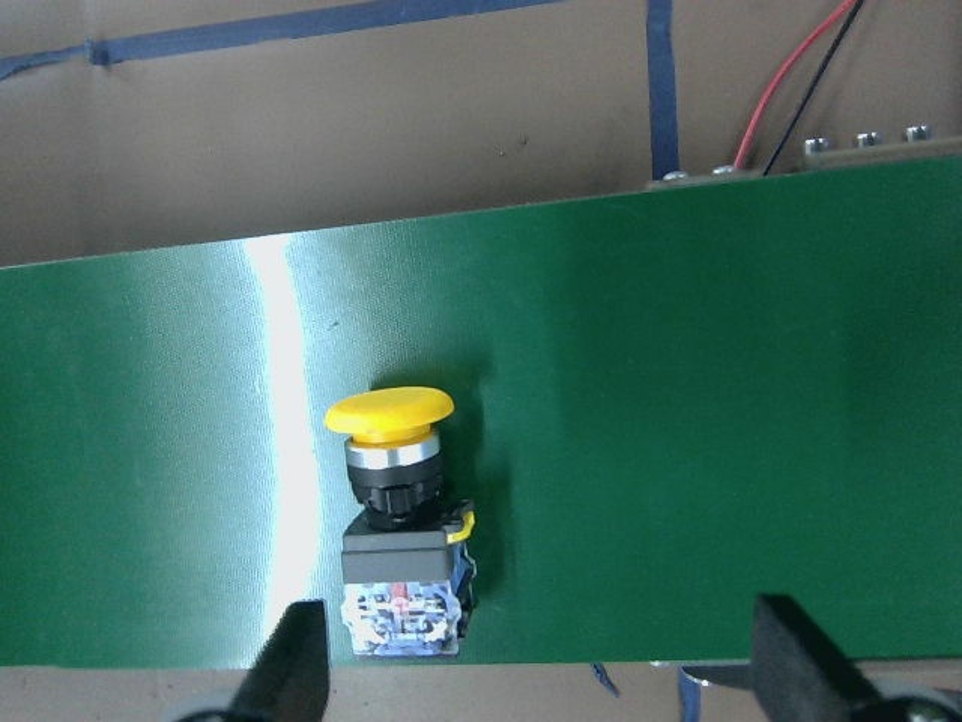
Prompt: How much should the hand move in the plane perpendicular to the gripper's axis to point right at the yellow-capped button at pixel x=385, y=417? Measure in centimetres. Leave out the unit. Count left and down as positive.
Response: 4.1, -3.6

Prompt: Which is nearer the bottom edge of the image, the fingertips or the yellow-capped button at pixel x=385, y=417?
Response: the fingertips

